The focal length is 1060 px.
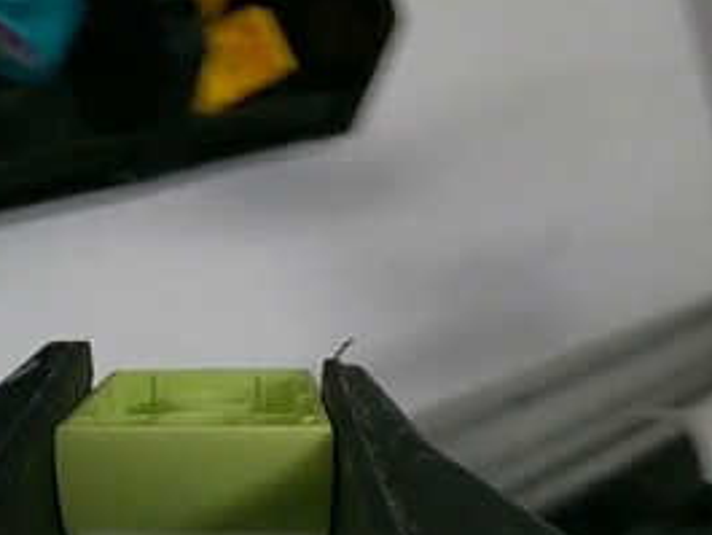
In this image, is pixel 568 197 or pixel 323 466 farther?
pixel 568 197

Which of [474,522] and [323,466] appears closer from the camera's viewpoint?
[474,522]

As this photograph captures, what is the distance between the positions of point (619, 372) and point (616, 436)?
51 millimetres

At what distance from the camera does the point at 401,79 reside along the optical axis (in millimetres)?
582

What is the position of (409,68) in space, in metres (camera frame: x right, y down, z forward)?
(0.029, -0.110, 0.588)

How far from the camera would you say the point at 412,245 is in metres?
0.569

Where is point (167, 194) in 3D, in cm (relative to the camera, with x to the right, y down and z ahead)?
(-8.4, -3.2, 46.5)

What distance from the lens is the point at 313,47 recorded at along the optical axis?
1.640 feet

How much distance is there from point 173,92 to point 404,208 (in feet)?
0.654

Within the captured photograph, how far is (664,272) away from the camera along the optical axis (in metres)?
0.734

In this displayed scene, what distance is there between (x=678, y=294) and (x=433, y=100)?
0.251m

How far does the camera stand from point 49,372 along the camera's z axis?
4.97 inches

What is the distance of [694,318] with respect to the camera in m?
0.766

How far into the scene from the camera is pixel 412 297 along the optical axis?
1.847ft

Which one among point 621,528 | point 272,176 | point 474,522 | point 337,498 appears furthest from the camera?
point 621,528

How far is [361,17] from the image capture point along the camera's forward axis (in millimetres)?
477

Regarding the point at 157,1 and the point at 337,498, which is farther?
the point at 157,1

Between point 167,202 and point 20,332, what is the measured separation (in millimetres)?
93

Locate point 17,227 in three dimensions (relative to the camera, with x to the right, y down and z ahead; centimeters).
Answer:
(-13.6, -1.6, 41.1)

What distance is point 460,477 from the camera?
0.099 meters

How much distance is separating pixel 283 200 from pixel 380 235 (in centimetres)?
6.5

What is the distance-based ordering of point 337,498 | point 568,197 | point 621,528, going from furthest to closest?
point 568,197
point 621,528
point 337,498
